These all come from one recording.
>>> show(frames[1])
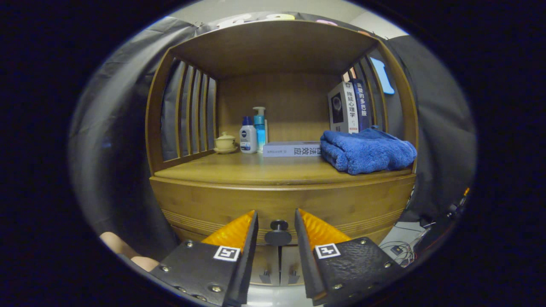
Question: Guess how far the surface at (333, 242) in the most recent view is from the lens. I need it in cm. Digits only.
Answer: 7.5

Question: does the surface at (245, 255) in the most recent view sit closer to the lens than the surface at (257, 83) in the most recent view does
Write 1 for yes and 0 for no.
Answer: 1

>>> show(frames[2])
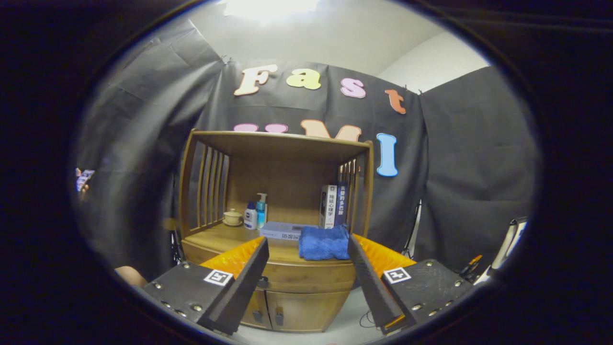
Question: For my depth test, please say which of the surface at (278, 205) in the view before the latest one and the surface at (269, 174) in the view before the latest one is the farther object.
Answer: surface at (269, 174) in the view before the latest one

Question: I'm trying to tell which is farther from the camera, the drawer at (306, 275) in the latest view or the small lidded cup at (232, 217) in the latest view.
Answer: small lidded cup

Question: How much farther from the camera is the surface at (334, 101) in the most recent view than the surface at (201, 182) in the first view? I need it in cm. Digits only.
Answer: 64.5

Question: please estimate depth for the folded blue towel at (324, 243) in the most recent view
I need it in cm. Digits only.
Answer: 39.5

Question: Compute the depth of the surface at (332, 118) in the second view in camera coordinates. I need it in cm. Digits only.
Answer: 83.1

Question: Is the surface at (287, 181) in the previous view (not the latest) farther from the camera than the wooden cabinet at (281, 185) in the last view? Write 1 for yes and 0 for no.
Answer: 0

